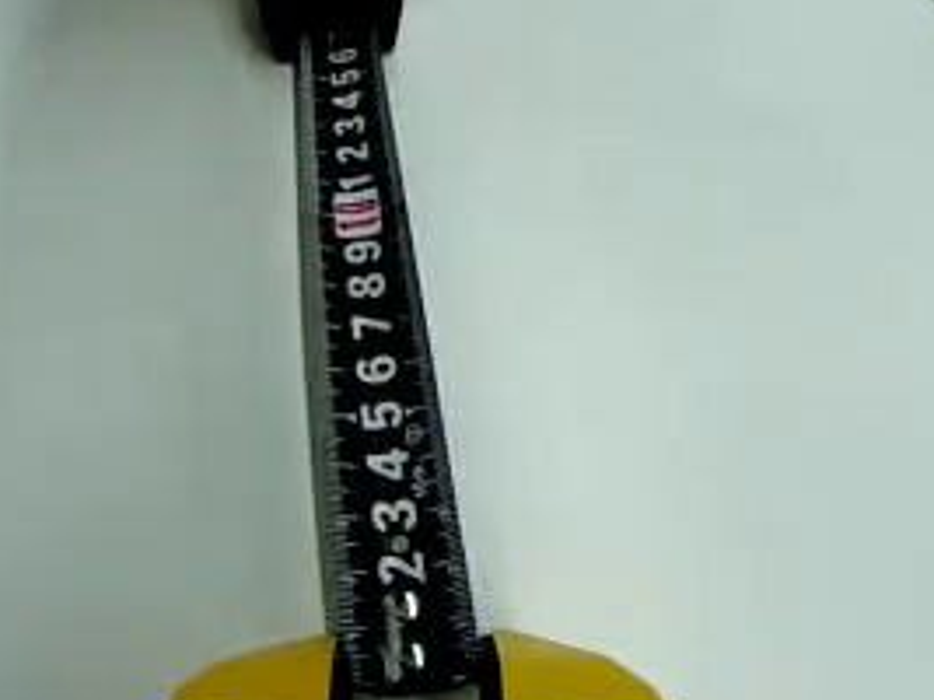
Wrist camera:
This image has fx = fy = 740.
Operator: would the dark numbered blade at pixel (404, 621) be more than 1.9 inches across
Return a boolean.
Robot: False
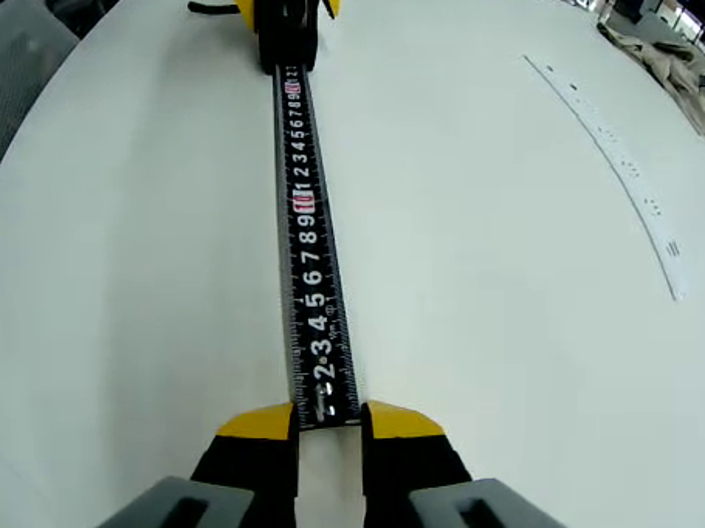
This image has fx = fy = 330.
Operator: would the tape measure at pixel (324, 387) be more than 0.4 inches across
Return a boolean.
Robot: True
